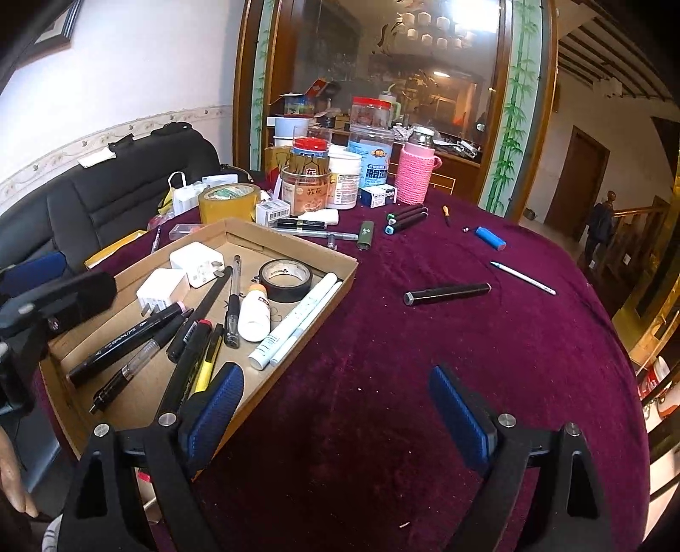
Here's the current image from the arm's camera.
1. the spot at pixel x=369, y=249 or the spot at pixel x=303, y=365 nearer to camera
the spot at pixel x=303, y=365
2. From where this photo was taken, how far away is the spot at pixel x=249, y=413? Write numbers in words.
seventeen centimetres
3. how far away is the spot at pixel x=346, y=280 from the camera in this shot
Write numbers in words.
twenty-six centimetres
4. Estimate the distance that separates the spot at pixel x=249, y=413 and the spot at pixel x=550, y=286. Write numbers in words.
fifty-four centimetres
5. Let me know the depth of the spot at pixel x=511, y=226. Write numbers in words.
sixty centimetres
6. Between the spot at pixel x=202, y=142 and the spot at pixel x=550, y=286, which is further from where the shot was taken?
the spot at pixel x=202, y=142
